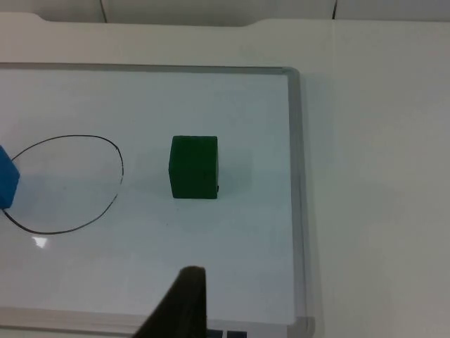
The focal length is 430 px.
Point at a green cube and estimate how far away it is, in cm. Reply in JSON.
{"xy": [194, 154], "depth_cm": 43.9}
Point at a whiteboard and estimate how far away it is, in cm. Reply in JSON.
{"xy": [116, 265], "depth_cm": 42.1}
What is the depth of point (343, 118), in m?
0.546
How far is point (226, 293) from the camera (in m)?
0.397
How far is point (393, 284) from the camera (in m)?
0.399
